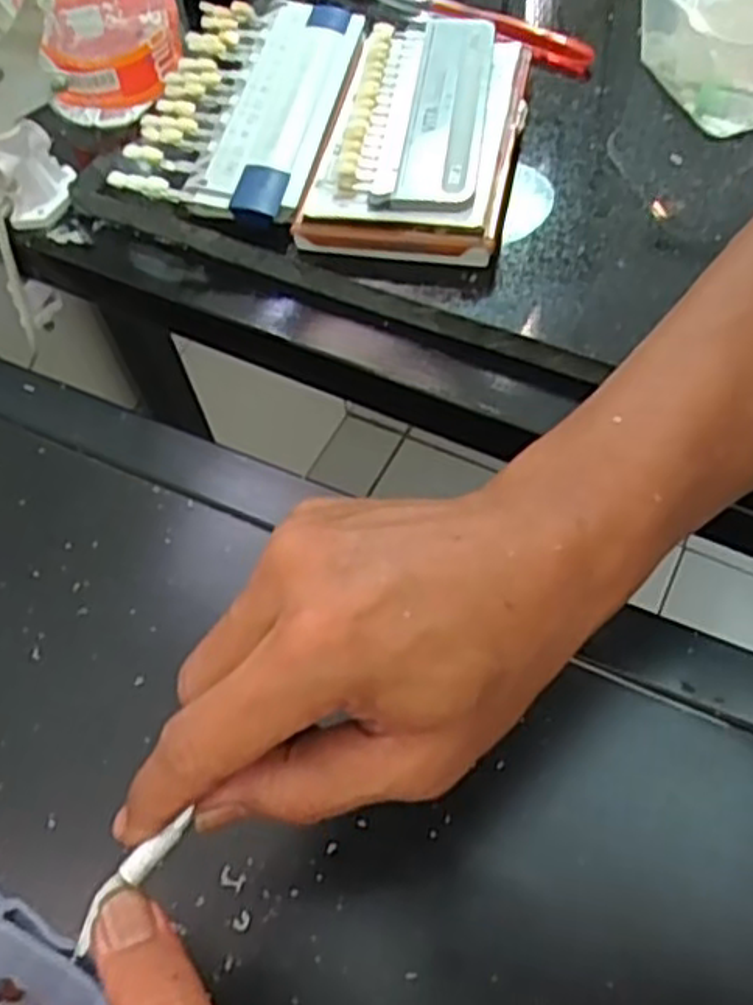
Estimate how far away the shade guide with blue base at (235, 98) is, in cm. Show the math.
Endpoints: (287, 0), (201, 216)
Physical size ≈ 12.7 cm
Size in pixels = √((287 − 201)² + (216 − 0)²) = 232 px
Focal length ≈ 900 px
Distance = focal length × physical size / size in pixels = 900 × 12.7 / 232 = 49.3 cm
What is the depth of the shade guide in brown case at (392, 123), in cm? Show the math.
Endpoints: (441, 18), (390, 261)
Physical size ≈ 12.7 cm
Size in pixels = √((441 − 390)² + (261 − 18)²) = 248 px
Distance = focal length × physical size / size in pixels = 900 × 12.7 / 248 = 46.1 cm
